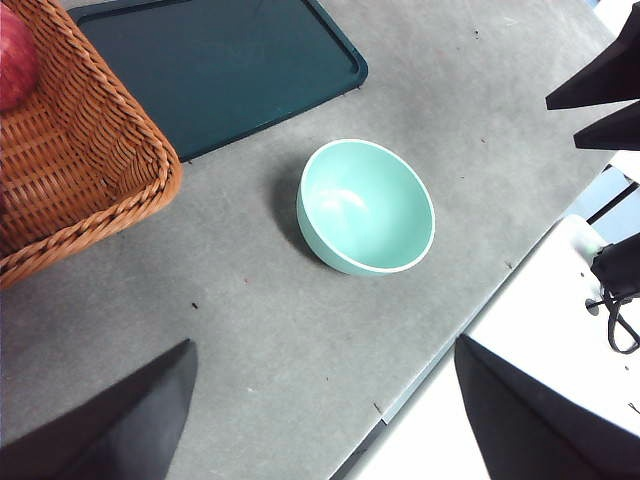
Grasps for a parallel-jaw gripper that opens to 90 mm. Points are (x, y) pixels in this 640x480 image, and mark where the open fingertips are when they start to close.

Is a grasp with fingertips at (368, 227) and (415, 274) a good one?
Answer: Yes

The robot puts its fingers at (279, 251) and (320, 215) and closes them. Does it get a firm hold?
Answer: Yes

